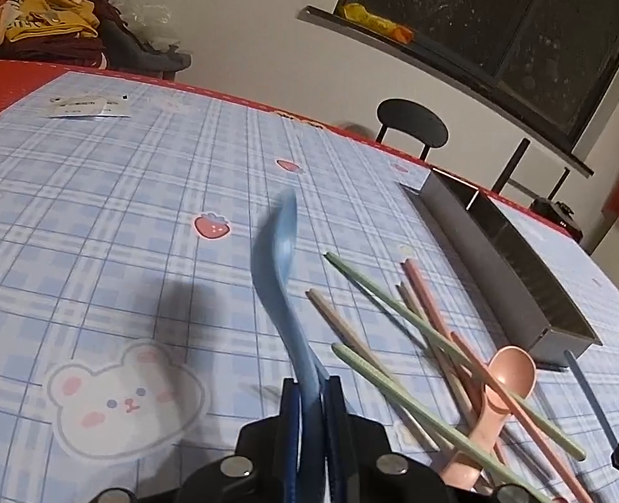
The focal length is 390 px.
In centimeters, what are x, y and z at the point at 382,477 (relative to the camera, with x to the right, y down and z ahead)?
(1.5, 4.7, 7.1)

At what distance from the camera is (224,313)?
0.196 meters

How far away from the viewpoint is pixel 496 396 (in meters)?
0.200

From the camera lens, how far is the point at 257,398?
0.162 meters

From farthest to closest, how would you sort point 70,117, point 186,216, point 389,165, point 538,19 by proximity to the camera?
point 538,19 > point 389,165 > point 70,117 > point 186,216

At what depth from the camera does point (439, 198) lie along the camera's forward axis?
43.3 cm

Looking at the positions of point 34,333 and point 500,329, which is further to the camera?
point 500,329

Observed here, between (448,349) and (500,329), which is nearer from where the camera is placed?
(448,349)

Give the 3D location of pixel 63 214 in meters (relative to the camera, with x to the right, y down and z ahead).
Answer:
(-0.151, -0.027, 0.207)

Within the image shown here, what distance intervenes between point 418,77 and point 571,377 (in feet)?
4.072

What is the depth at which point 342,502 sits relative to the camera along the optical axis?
67mm

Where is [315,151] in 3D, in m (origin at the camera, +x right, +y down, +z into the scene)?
(0.007, -0.121, 0.461)

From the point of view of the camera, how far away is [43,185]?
0.727 ft

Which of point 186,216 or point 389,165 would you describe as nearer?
point 186,216

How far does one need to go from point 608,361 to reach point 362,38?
1.180 metres

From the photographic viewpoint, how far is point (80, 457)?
0.355 feet

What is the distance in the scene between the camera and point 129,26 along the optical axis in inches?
30.97

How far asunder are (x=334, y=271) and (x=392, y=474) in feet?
0.651

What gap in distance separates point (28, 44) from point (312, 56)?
35.35 inches

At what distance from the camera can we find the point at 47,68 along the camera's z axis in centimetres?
42.4

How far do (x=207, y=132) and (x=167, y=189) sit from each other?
5.56 inches

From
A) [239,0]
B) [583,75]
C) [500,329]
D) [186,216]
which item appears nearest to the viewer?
[186,216]

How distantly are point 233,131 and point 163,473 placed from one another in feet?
1.219
